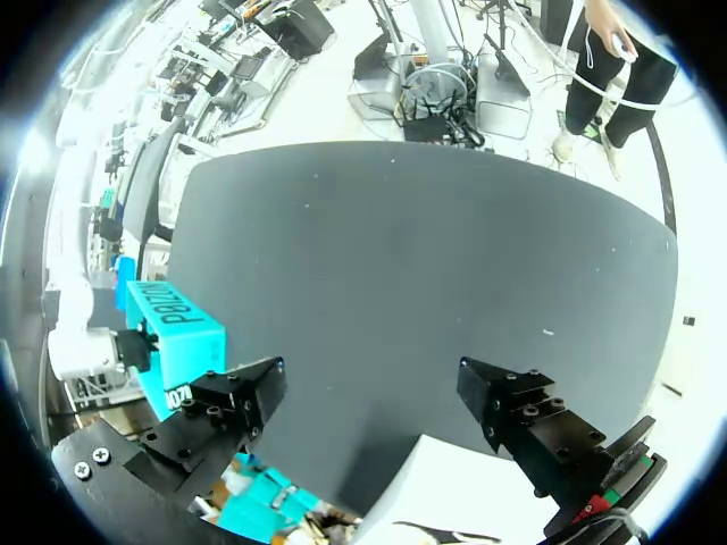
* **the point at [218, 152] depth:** 1.093 m
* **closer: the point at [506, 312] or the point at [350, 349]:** the point at [506, 312]
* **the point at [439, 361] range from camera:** 0.276 m
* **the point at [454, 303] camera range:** 0.272 m
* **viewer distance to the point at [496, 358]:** 0.249 m
